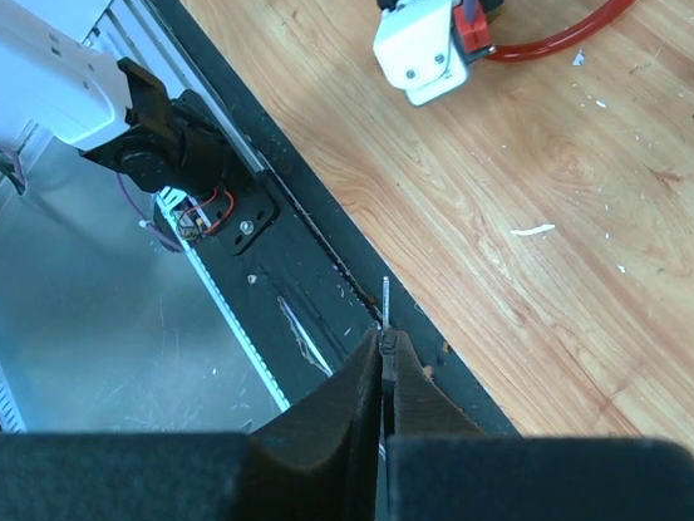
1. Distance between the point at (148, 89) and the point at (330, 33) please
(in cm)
I get 17.9 centimetres.
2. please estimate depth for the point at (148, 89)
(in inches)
The camera is 18.7 inches from the point at (148, 89).
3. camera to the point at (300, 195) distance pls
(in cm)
The depth is 54.0 centimetres.
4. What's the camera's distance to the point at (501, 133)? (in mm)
Maybe 428 millimetres.
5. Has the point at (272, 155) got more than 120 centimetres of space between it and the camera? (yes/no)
No
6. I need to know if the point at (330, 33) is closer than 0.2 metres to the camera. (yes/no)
No
